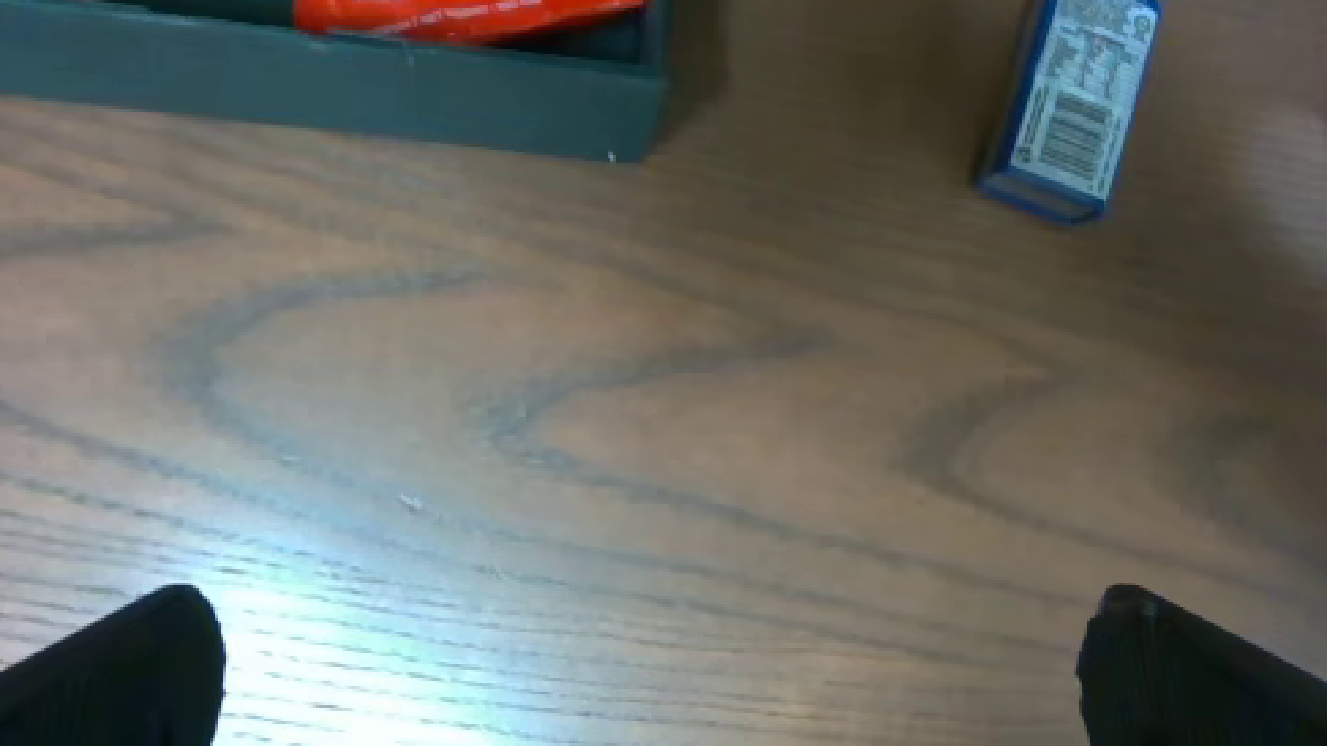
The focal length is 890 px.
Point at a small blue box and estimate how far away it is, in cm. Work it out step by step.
Position in the image: (1053, 164)
Opposite edges: (1017, 76), (1131, 113)
Apparent size = √((1131 - 1017)² + (113 - 76)²) = 120 px
Real size ≈ 3.9 cm
Distance = focal length · real size / apparent size = 890 · 3.9 / 120 = 28.9 cm
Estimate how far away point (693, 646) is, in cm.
27.8
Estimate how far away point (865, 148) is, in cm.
29.8
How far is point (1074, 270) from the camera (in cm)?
30.2
